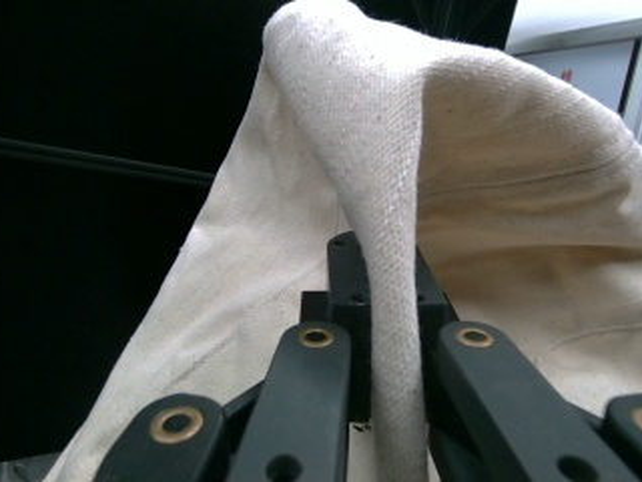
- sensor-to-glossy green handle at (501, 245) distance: no glossy green handle in this image
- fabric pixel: (388, 302)
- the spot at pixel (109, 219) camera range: 108 centimeters
